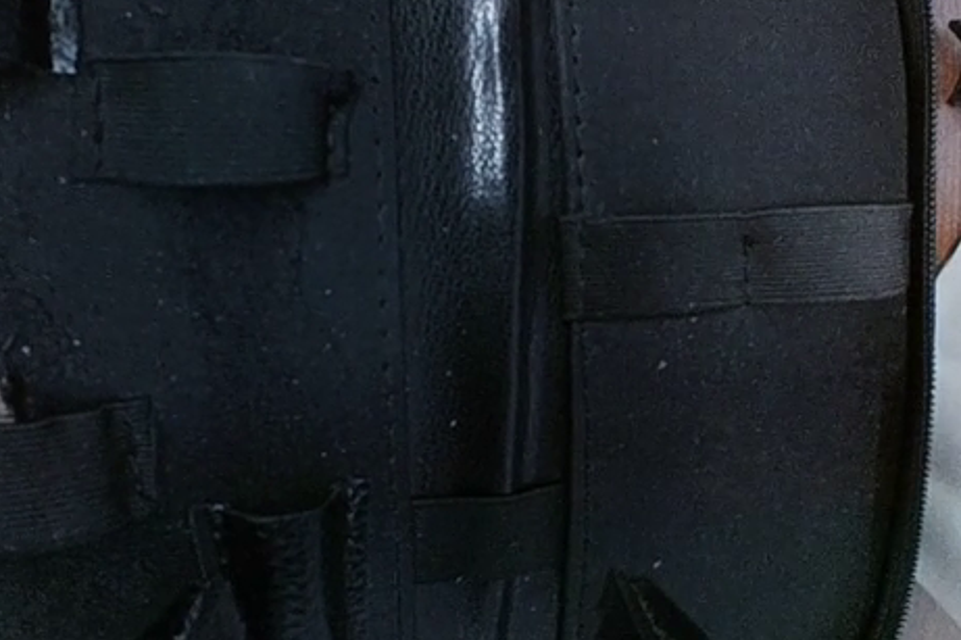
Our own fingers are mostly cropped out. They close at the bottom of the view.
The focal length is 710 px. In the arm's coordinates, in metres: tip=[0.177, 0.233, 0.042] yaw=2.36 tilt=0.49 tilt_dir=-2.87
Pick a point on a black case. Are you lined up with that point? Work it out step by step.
Black case: at (378, 161)
Spot straight below the gripper: (388, 559)
Offset right in the image ~ 0.000 m
Offset up in the image ~ 0.067 m
Image right, in the arm's axes = (cos(yaw), sin(yaw)) = (cos(2.36), sin(2.36)) = (-0.710, 0.704)
Image up, in the arm's axes = (-sin(yaw), cos(yaw)) = (-0.704, -0.710)
Move = offset right * image right + offset up * image up = 0.000 * (-0.710, 0.704) + 0.067 * (-0.704, -0.710) = (-0.047, -0.048) m
Goal = tip + move = (0.177, 0.233) + (-0.047, -0.048) = (0.130, 0.185) m
Length of the move = sqrt((-0.047)**2 + (-0.048)**2) = 0.067 m
Lined up (within 0.02 m)? 0.067 >= 0.02, so no
